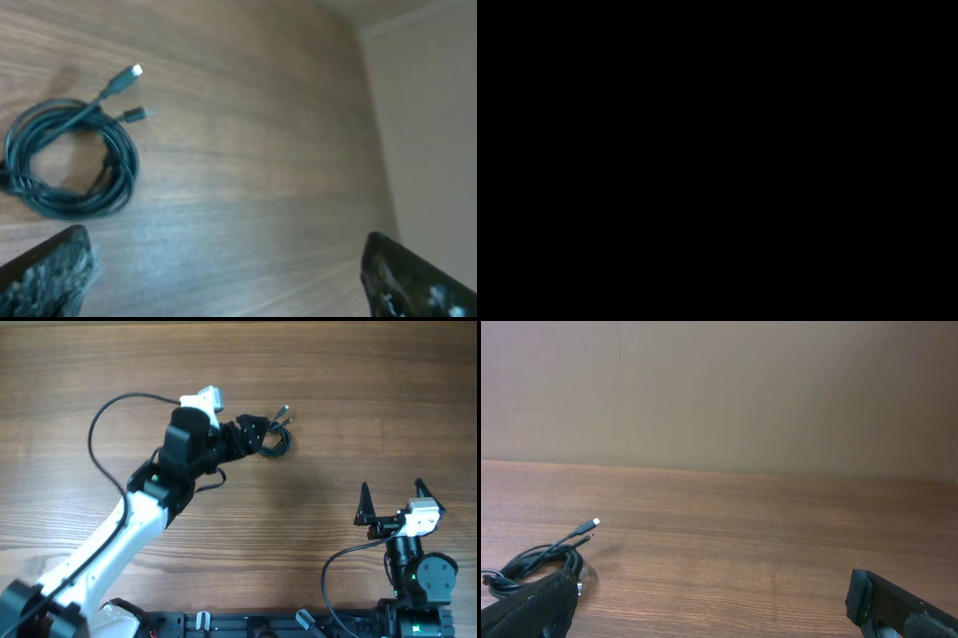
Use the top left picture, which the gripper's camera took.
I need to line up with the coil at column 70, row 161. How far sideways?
About 12.6 cm left.
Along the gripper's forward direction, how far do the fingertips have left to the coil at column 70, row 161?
Close to 16.3 cm.
